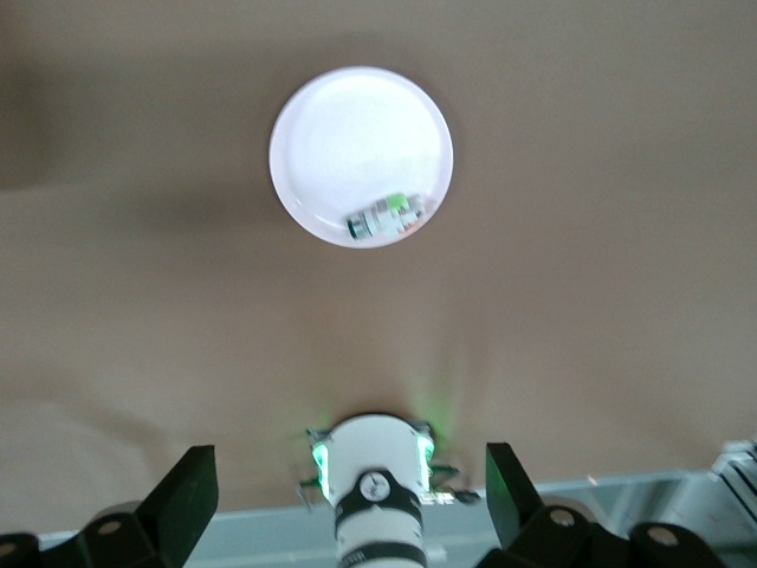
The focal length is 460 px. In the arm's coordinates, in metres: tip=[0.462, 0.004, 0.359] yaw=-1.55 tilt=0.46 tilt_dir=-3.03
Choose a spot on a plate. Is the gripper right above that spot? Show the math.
Plate: pixel (361, 139)
Where the gripper would land: (350, 151)
Offset right in the picture ≈ 0.011 m
Offset up in the picture ≈ 0.013 m
Picture right, in the arm's axes = (cos(yaw), sin(yaw)) = (cos(-1.55), sin(-1.55)) = (0.021, -1.000)
Picture up, in the arm's axes = (-sin(yaw), cos(yaw)) = (1.000, 0.021)
Move = offset right × picture right + offset up × picture up = 0.011 × (0.021, -1.000) + 0.013 × (1.000, 0.021) = (0.013, -0.011) m
Goal = tip + move = (0.462, 0.004) + (0.013, -0.011) = (0.475, -0.007) m
Distance to move = √(0.013² + (-0.011)²) = 0.017 m
Lined up (within 0.02 m)? 0.017 < 0.02, so yes
